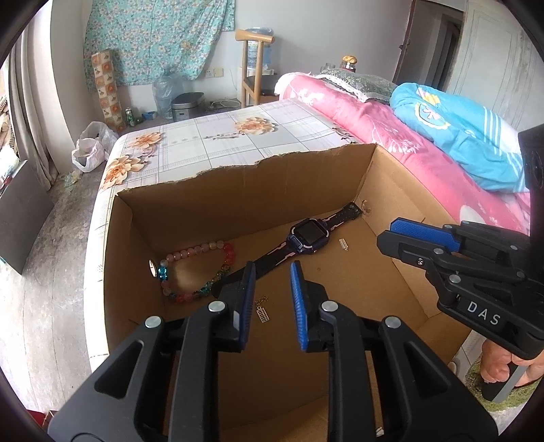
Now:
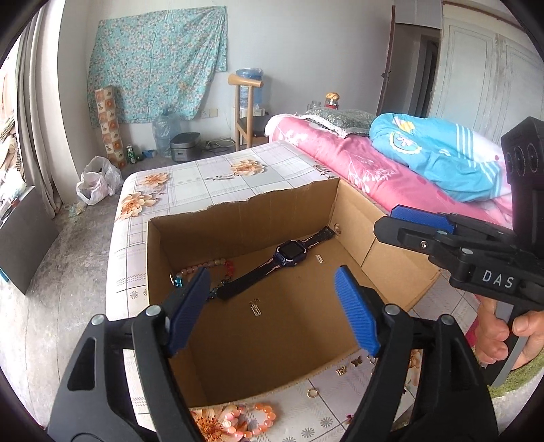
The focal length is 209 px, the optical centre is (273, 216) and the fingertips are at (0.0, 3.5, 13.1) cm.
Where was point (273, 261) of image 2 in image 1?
[286, 246]
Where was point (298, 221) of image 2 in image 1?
[321, 193]
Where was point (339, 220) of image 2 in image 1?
[368, 195]
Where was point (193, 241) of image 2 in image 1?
[178, 220]
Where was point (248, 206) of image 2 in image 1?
[256, 172]
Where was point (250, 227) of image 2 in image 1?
[258, 200]
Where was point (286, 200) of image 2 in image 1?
[309, 165]
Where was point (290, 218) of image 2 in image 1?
[311, 188]
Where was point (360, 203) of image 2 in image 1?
[399, 176]
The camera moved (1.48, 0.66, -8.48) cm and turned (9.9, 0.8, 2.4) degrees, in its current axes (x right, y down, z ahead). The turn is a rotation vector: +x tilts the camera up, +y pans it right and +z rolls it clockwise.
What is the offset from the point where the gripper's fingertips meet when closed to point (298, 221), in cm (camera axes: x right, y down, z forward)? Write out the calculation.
Same point in image 1: (321, 193)
Lens distortion: small
Corrected for the turn = (321, 193) rotated by (-9.9, -0.8, -2.4) degrees = (317, 227)
Shift in x = 317 - 298 = 19 px
Pixels from centre = 317 - 273 = 44 px
Depth = (focal length * move right - pixels from centre * move ahead) / shift = (209 * 1.48 - 44 * (-8.48)) / 19 = (309.32 - (-373.12)) / 19 = 682.44 / 19 = 35.9 cm
Right of the camera = (x - centre x) * depth / focal length = (298 - 273) * 35.9 / 209 = 4.3 cm
Down from the camera = (y - centre y) * depth / focal length = (221 - 216) * 35.9 / 209 = 0.9 cm
From the fingertips = (right, down, depth) - fingertips = (4.3, 0.9, 35.9) - (0.0, 3.5, 13.1) = (4.3, -2.6, 22.8) cm
Between the fingers? no
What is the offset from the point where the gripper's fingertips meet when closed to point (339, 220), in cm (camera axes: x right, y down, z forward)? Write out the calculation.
Same point in image 1: (368, 195)
Lens distortion: too large to triangulate
Estimated depth ≈ 36.2 cm
Right of the camera ≈ 11.8 cm
Down from the camera ≈ 0.7 cm
From the fingertips = (right, down, depth) - fingertips = (11.8, 0.7, 36.2) - (0.0, 3.5, 13.1) = (11.8, -2.8, 23.1) cm
Between the fingers? no
